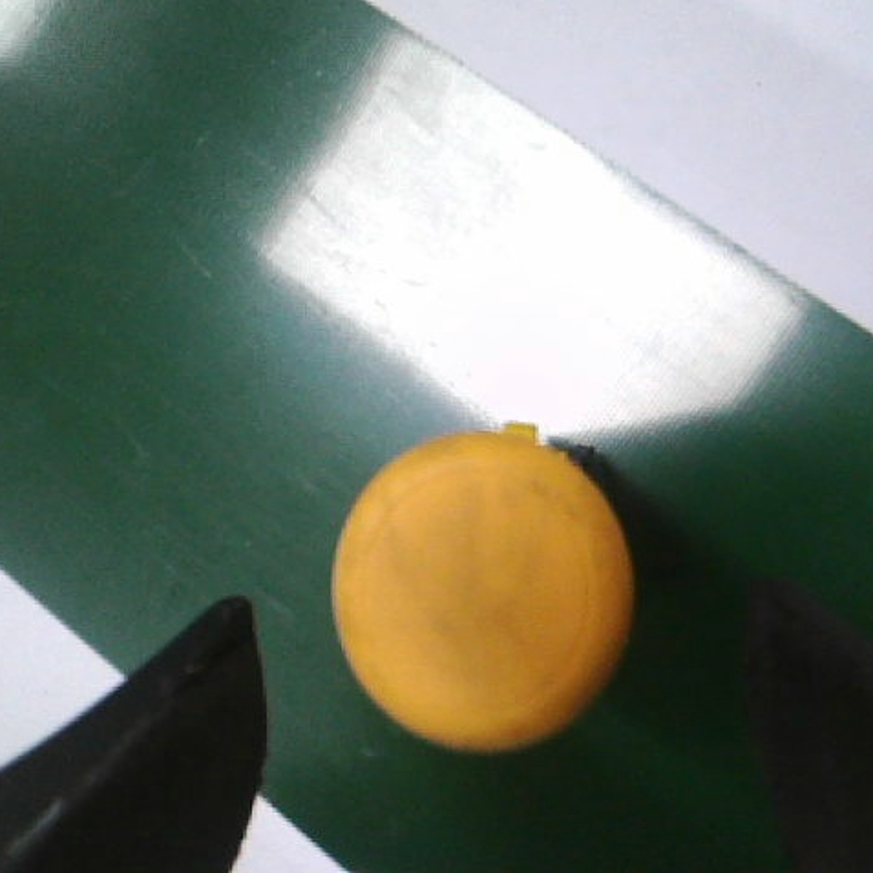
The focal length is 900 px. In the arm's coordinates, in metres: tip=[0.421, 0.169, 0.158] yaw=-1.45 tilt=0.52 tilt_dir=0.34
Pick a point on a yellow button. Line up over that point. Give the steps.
Yellow button: pixel (486, 589)
Spot straight below the gripper: (517, 660)
Gap right in the image ≈ -0.004 m
Gap up in the image ≈ 0.009 m
Image right, in the arm's axes = (cos(yaw), sin(yaw)) = (cos(-1.45), sin(-1.45)) = (0.121, -0.993)
Image up, in the arm's axes = (-sin(yaw), cos(yaw)) = (0.993, 0.121)
Move = gap right × image right + gap up × image up = -0.004 × (0.121, -0.993) + 0.009 × (0.993, 0.121) = (0.008, 0.005) m
New position = tip + move = (0.421, 0.169) + (0.008, 0.005) = (0.429, 0.174) m
Distance to move = √(0.008² + 0.005²) = 0.009 m
Lined up already (within 0.02 m)? 0.009 < 0.02, so yes
